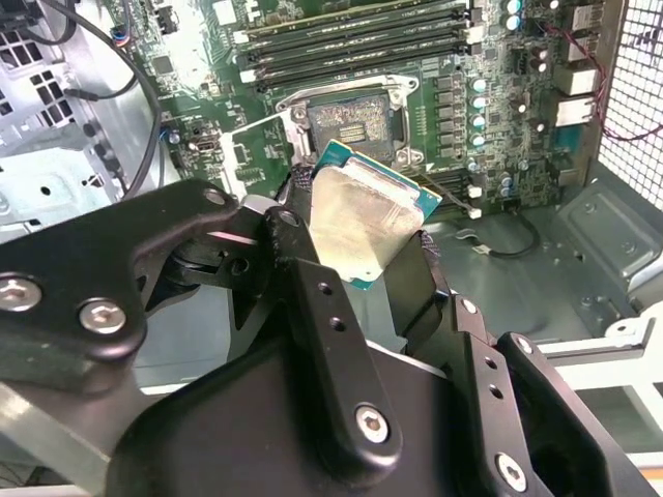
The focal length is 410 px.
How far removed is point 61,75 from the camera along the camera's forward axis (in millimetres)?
297

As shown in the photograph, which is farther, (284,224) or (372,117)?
(372,117)

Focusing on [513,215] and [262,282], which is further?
[513,215]

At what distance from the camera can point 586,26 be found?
0.822ft

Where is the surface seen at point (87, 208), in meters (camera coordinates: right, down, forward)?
(-0.152, -0.024, 0.256)

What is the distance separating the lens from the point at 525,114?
29.7 centimetres

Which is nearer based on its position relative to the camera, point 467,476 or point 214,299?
point 467,476

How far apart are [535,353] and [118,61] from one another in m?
0.321

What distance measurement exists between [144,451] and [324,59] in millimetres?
273

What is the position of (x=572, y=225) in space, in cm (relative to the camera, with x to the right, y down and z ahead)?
(16.4, -1.5, 27.6)

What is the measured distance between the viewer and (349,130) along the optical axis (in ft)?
0.998

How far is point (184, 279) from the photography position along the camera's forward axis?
99 mm

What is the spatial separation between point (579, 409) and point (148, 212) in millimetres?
106

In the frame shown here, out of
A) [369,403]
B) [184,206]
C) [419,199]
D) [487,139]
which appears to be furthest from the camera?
[487,139]

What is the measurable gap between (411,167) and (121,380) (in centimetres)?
29.0

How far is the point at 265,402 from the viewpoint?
0.210ft

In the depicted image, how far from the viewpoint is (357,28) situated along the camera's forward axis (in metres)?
0.266

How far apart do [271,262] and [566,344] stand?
197 mm

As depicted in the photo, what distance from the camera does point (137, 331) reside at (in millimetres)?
62

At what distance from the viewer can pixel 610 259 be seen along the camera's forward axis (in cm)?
23.9

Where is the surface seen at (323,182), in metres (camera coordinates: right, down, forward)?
(-0.002, -0.021, 0.138)

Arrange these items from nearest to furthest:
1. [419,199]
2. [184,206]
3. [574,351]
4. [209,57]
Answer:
[184,206] → [419,199] → [574,351] → [209,57]

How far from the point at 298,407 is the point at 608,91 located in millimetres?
290
